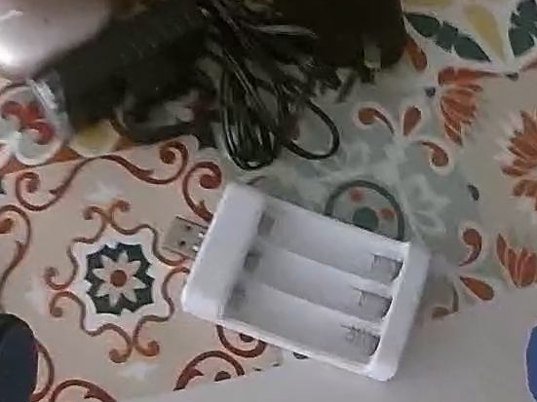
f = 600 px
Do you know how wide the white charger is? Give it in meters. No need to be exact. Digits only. 0.05
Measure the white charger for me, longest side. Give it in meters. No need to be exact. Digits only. 0.09
